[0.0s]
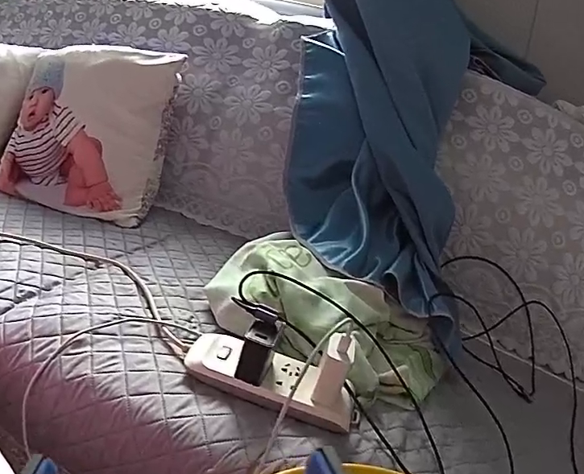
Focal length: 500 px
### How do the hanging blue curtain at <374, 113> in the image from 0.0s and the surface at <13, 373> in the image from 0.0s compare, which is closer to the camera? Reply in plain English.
Looks like the surface at <13, 373> in the image from 0.0s.

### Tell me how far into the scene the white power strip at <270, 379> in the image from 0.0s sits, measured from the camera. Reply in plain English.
I'd say 0.535 m.

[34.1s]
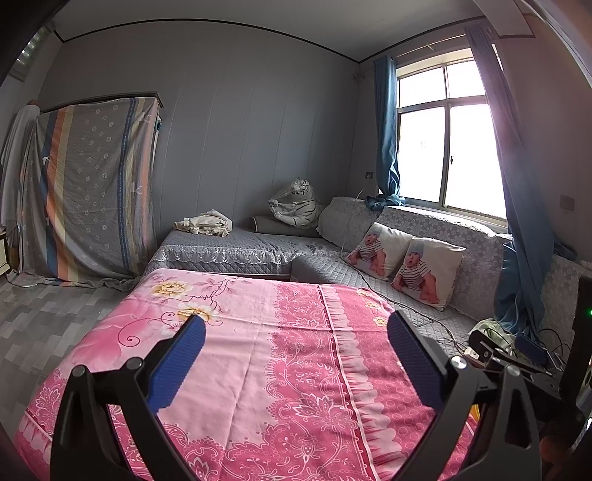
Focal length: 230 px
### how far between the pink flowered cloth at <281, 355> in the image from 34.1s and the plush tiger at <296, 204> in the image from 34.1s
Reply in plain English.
2.091 m or so.

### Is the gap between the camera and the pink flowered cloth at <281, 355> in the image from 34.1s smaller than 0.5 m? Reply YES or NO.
YES.

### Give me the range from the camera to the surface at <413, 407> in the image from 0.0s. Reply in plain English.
Roughly 0.606 m.

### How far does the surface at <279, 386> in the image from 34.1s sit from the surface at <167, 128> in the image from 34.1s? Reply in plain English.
It's about 2.490 m.

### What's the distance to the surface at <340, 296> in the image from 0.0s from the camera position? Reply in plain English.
Somewhere near 0.659 m.

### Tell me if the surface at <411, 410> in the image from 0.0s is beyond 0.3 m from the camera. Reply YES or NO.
YES.

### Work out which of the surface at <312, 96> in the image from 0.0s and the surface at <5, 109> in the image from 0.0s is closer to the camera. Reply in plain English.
The surface at <312, 96> in the image from 0.0s is in front.

